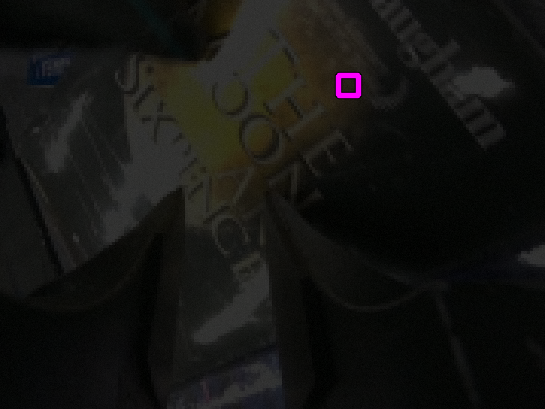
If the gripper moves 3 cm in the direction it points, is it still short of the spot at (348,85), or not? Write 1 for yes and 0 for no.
0
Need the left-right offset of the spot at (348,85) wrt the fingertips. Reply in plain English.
3.6 cm to the right, roughly.
